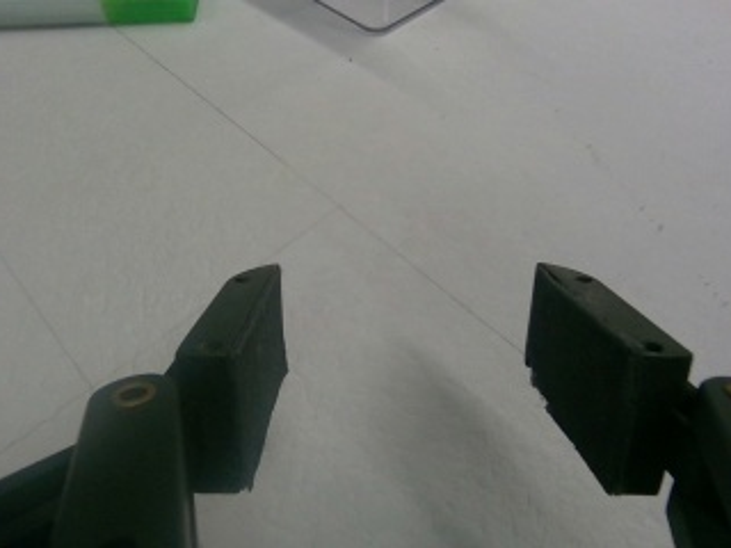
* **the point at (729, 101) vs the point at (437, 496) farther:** point at (729, 101)
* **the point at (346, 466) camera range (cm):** 13
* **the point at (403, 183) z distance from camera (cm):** 18
